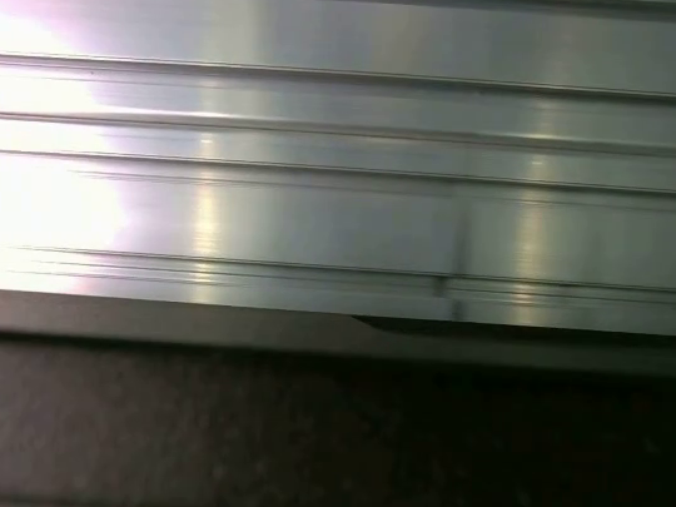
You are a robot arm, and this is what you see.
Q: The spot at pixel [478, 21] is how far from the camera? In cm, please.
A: 20.7 centimeters.
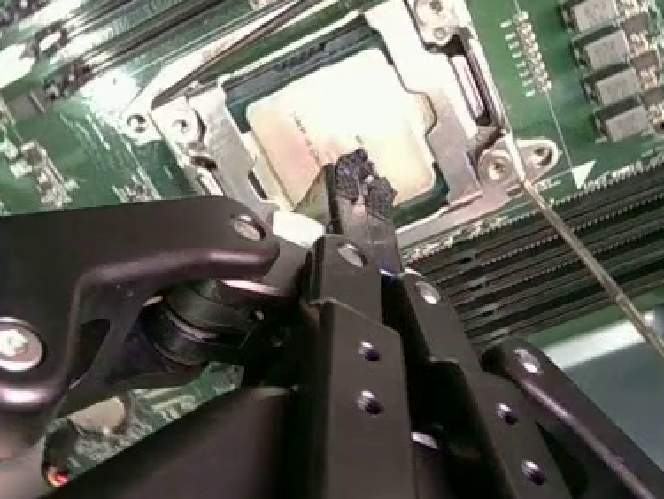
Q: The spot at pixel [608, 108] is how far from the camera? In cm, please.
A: 18.5 centimeters.
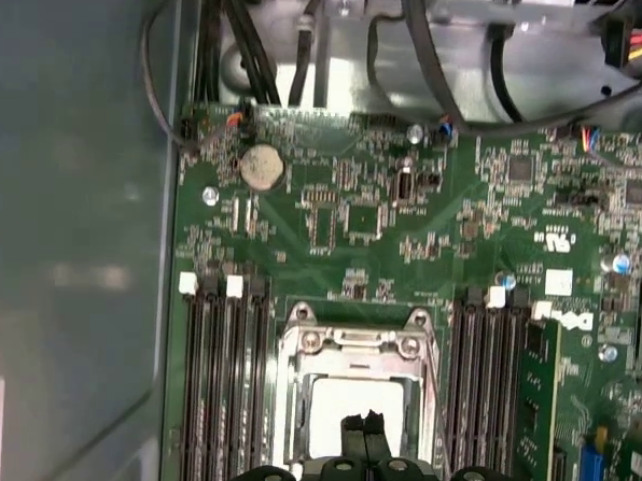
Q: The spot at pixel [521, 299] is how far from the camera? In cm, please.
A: 18.3 centimeters.
